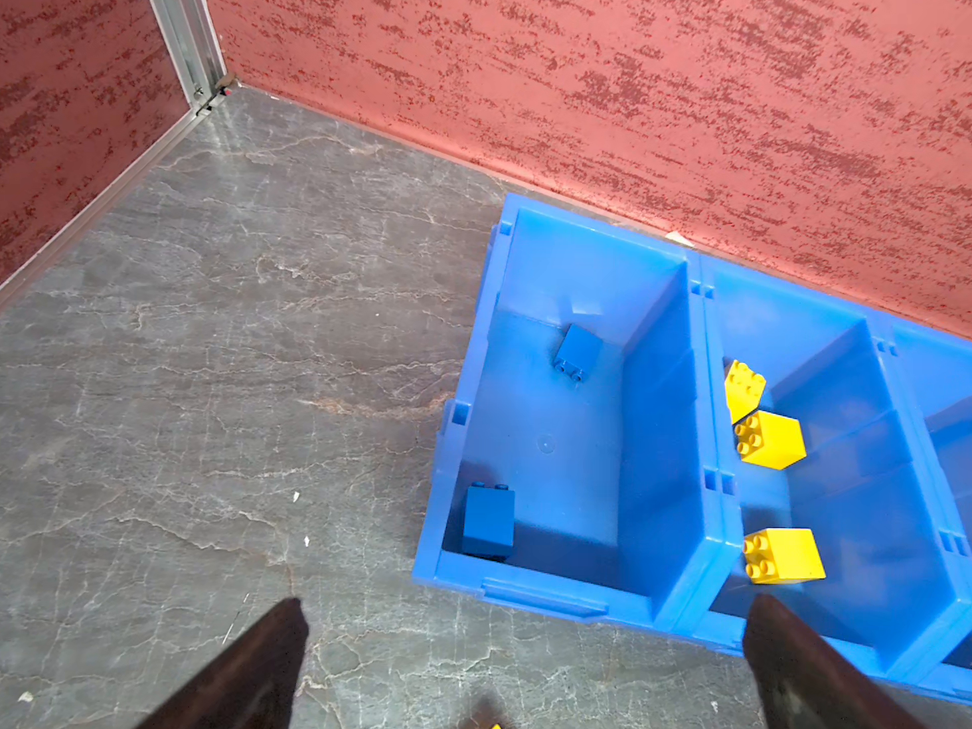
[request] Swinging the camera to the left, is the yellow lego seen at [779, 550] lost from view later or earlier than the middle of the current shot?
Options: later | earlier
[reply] earlier
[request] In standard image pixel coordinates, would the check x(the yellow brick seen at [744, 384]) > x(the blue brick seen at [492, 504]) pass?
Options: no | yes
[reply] yes
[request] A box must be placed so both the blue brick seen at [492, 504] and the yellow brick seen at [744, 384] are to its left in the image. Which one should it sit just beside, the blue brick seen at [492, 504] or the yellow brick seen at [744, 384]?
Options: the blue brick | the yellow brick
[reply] the yellow brick
